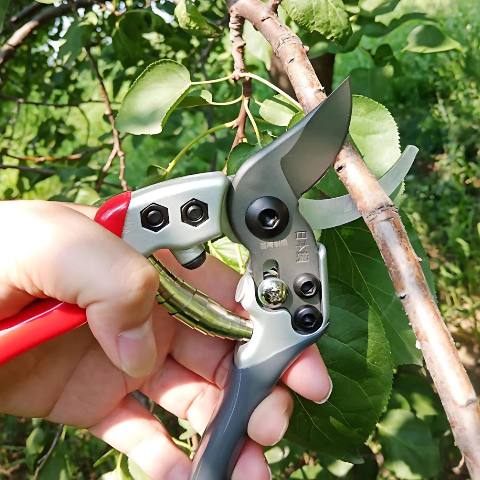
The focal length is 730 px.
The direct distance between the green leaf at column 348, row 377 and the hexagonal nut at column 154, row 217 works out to 10.0 centimeters.
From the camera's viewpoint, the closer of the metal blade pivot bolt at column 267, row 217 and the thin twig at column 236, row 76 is the metal blade pivot bolt.
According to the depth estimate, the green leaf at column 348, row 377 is 28.4 centimeters from the camera.
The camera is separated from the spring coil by 26.8 centimeters.
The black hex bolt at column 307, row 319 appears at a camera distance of 26.7 centimeters.
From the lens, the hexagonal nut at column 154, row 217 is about 25.2 centimeters away.
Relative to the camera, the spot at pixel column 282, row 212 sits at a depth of 25.9 centimeters.
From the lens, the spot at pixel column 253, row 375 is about 26.9 centimeters away.
